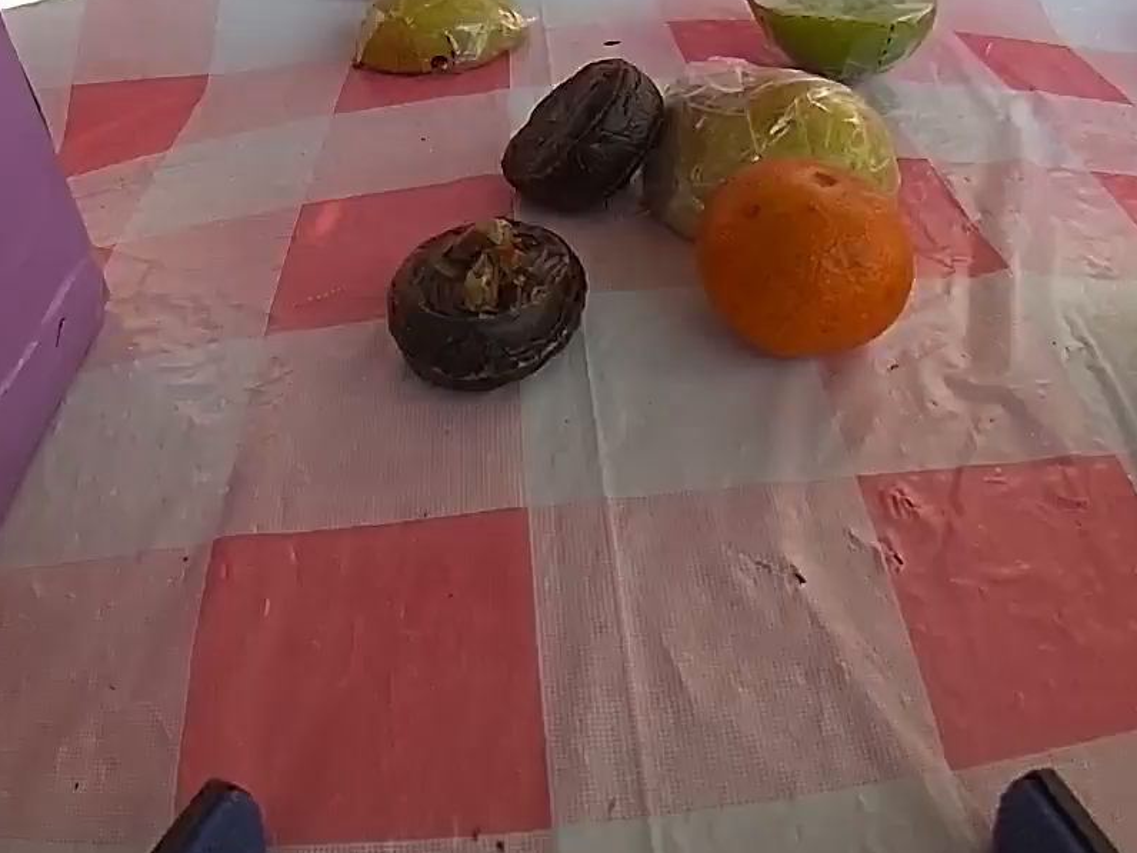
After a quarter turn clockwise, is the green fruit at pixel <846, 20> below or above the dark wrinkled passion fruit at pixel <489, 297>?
below
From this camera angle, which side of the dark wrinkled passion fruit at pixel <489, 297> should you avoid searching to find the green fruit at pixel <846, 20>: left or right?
left
